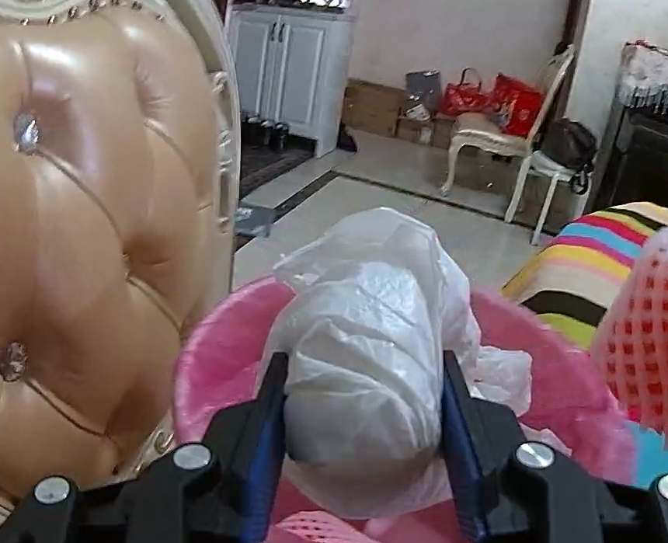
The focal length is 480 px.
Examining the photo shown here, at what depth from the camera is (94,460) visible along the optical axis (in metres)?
0.304

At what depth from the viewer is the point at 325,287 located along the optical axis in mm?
108

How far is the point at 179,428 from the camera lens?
0.626 feet

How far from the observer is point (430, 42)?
3.660m

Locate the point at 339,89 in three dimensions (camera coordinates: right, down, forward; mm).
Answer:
(30, -1267, 3186)

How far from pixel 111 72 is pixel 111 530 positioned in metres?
0.321

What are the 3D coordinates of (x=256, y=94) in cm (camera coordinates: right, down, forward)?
(-55.0, -122.3, 314.8)

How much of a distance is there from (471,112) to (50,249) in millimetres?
3151

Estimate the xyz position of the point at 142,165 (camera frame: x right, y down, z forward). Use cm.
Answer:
(-14.3, -7.6, 32.9)

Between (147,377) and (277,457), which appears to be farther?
(147,377)

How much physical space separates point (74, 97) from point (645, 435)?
0.442 metres

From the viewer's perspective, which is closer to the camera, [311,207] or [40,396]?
[40,396]

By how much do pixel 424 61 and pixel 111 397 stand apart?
13.229ft

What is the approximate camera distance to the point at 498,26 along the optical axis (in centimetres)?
336.4

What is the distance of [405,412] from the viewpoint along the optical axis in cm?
9.3

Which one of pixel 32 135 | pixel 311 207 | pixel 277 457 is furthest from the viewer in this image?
pixel 311 207

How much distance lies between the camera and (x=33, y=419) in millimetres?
242

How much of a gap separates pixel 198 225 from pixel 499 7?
3.818 meters

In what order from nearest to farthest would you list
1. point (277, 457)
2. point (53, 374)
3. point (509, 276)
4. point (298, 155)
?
1. point (277, 457)
2. point (53, 374)
3. point (509, 276)
4. point (298, 155)

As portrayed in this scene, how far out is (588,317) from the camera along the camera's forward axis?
39.2 cm

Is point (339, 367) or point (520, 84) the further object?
point (520, 84)

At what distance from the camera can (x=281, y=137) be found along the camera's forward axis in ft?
10.440

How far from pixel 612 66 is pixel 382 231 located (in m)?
2.846
